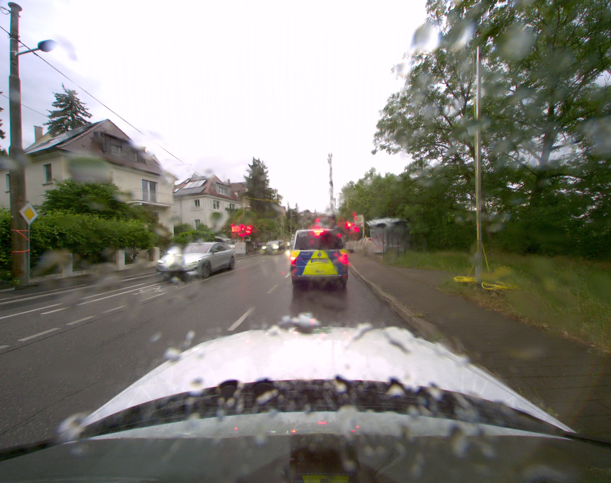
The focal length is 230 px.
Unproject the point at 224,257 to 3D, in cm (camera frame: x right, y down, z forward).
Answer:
(-430, 86, 1144)

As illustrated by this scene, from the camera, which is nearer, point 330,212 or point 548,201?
point 548,201

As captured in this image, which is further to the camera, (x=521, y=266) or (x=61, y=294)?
(x=521, y=266)

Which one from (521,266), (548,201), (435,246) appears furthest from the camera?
(435,246)

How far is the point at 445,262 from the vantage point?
35.9 feet

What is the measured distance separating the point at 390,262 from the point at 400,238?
6.95 metres

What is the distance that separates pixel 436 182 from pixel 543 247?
558cm

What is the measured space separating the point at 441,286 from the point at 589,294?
2.63 m

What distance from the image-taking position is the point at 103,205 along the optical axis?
46.4 feet

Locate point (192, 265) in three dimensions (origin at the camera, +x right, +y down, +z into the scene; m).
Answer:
(-4.81, 1.01, 9.36)

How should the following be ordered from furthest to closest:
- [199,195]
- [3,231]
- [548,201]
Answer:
[199,195]
[548,201]
[3,231]

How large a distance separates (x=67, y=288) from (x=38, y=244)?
107 inches

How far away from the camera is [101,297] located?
21.1 ft

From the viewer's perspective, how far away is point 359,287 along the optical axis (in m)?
7.37

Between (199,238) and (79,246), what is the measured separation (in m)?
9.62

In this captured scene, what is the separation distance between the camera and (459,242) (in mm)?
14810

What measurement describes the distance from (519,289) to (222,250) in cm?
1059

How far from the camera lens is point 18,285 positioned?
24.9 feet

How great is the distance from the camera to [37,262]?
8804 millimetres

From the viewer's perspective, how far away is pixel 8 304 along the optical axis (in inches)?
229

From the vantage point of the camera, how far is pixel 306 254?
7148mm

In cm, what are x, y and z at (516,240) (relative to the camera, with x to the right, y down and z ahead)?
(992, 3, 1096)

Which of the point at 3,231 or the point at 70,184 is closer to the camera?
the point at 3,231
